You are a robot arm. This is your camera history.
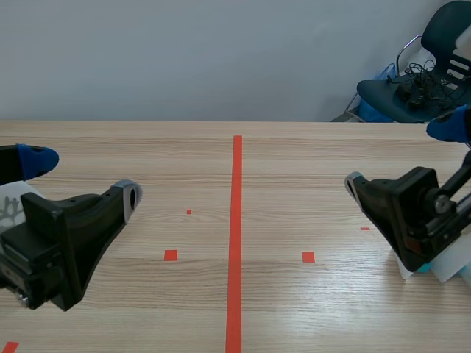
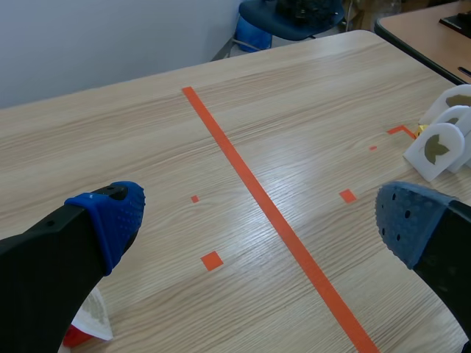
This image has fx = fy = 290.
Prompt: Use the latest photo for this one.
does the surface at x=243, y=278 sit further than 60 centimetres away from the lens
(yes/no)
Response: No.

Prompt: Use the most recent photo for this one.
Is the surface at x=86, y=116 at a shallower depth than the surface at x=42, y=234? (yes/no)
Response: No.

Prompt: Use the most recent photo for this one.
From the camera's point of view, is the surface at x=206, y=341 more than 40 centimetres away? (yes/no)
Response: No.

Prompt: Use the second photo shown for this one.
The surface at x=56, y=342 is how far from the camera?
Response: Around 7 centimetres.

